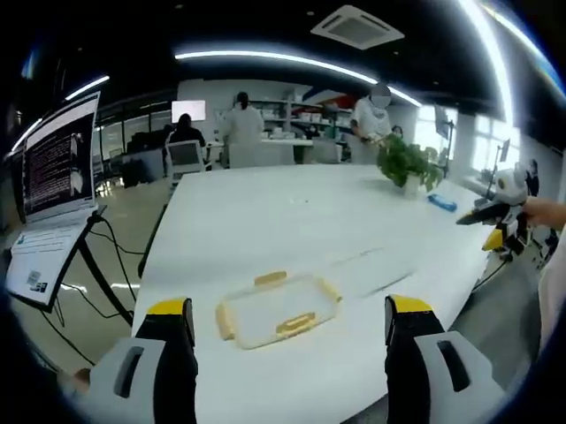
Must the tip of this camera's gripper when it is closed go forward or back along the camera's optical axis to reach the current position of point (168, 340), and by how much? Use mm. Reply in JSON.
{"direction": "back", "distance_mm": 71}

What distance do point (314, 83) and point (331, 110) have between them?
4.852 ft

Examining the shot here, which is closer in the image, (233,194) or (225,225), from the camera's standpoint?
(225,225)

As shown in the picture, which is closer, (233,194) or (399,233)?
(399,233)

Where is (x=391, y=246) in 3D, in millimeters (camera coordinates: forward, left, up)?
(442, -273, -91)

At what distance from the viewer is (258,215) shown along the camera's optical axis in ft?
1.854

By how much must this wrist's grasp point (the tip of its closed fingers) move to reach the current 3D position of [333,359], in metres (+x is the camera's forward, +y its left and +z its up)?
(0.070, -0.065, -0.155)

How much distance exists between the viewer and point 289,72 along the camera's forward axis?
12.743ft

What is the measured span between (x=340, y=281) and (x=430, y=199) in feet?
2.666

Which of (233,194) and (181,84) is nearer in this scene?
(233,194)

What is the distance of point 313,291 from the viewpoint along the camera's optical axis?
0.313m

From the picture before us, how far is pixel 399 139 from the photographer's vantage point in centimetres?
79.4

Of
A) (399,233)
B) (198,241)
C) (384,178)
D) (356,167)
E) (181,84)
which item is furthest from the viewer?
(181,84)

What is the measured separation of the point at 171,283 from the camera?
0.295 metres

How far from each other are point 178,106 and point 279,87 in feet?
10.407

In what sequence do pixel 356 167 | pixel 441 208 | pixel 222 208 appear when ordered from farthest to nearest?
pixel 356 167, pixel 441 208, pixel 222 208

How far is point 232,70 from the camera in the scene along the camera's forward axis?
3.426 meters

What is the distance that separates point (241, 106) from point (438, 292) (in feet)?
8.138

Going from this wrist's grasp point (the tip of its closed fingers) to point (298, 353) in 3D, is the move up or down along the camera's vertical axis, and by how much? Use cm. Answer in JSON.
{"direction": "down", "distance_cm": 14.7}

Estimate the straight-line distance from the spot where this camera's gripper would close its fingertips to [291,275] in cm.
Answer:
23.8

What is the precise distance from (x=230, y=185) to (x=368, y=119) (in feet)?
4.714

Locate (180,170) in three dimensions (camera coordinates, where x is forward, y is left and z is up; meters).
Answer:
(1.926, 1.277, 0.486)

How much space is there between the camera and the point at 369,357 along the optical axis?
0.191 meters

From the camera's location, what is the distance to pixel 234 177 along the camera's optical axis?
95.7 centimetres

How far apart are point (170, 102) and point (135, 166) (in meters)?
1.847

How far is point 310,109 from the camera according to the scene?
4.590 metres

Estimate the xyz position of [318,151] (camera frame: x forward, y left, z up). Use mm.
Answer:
(2483, -415, 836)
